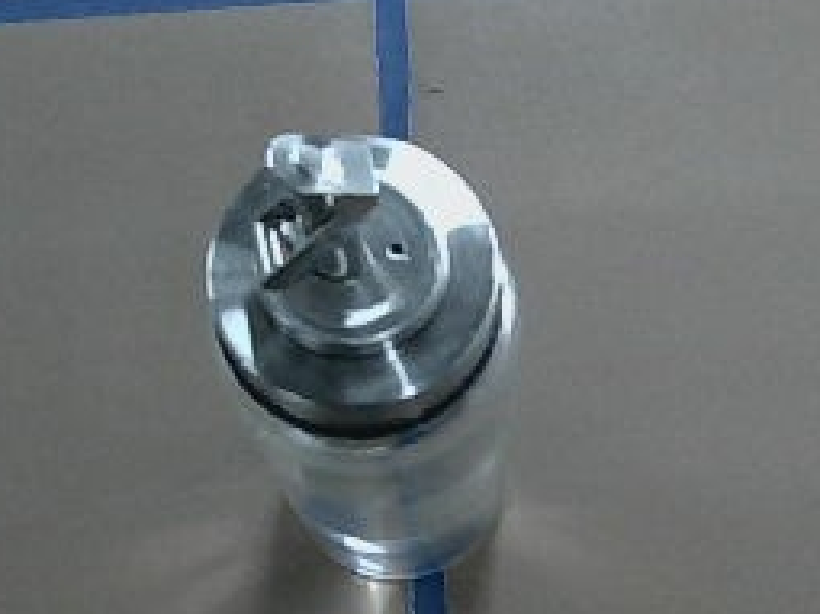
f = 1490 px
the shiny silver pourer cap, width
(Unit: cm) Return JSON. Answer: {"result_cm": 5.1}
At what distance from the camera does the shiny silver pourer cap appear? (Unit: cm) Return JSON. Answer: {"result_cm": 24.9}
